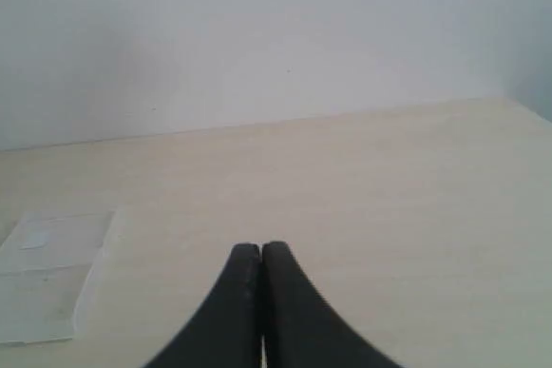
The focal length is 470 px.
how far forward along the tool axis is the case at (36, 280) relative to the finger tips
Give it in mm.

Around 280 millimeters to go.

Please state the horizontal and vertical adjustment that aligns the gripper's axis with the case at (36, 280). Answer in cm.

It's 20.6 centimeters left and 20.3 centimeters down in the gripper's frame.

